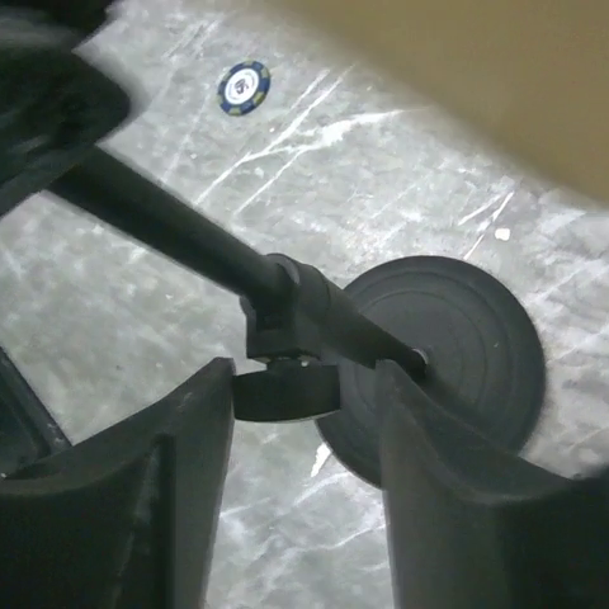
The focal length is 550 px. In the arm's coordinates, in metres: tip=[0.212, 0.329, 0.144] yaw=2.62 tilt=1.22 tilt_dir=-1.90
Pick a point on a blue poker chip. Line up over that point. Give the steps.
Blue poker chip: at (245, 83)
Where the gripper would land: (303, 371)
Offset right in the picture ≈ -0.116 m
Offset up in the picture ≈ 0.224 m
Picture right, in the arm's axes = (cos(yaw), sin(yaw)) = (cos(2.62), sin(2.62)) = (-0.867, 0.498)
Picture up, in the arm's axes = (-sin(yaw), cos(yaw)) = (-0.498, -0.867)
Move = offset right * picture right + offset up * picture up = -0.116 * (-0.867, 0.498) + 0.224 * (-0.498, -0.867) = (-0.011, -0.252) m
Target = tip + move = (0.212, 0.329) + (-0.011, -0.252) = (0.201, 0.077) m
Distance to move = sqrt((-0.011)^2 + (-0.252)^2) = 0.252 m
Lined up to begin with (within 0.02 m)? 0.252 >= 0.02, so no
